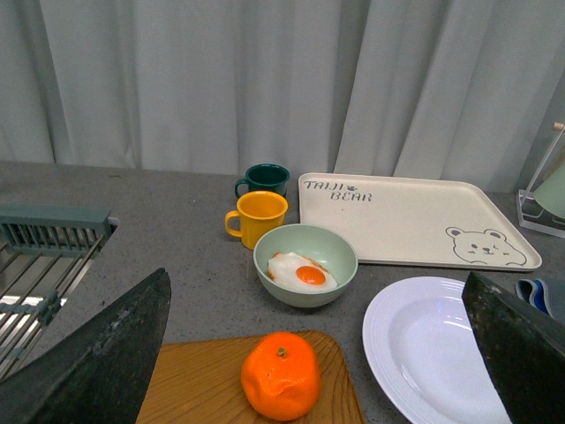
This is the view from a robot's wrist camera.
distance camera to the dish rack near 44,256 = 24 inches
